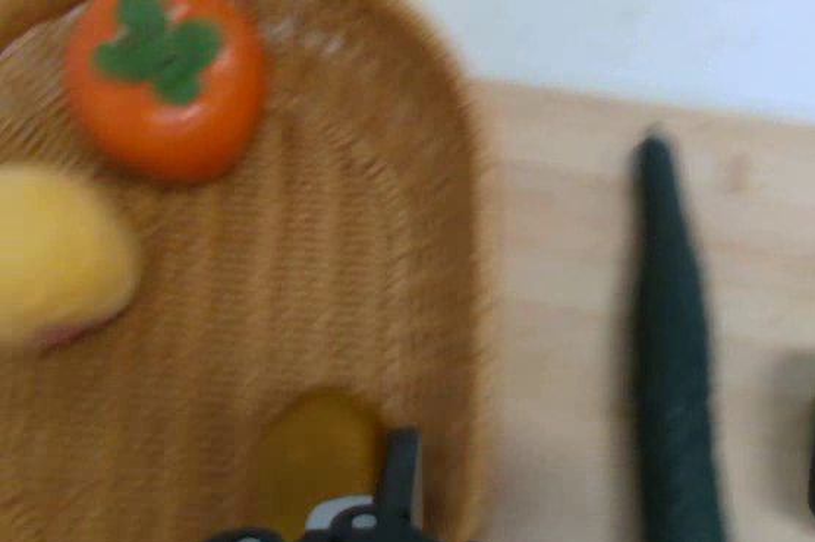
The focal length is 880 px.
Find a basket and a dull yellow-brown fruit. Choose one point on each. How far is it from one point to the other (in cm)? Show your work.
Basket: pixel (330, 264), depth ≈ 41.2 cm
Dull yellow-brown fruit: pixel (69, 249), depth ≈ 35.0 cm
Offset across the image ≈ 9.2 cm
Depth offset = 41.2 - 35.0 = 6.2 cm
Distance = √(offset across the image² + depth offset²) = √(9.2² + 6.2²) = 11.1 cm
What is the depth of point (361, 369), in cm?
39.6
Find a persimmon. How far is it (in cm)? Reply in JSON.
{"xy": [164, 73], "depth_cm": 37.8}
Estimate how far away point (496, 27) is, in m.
0.46
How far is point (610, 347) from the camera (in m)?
0.40
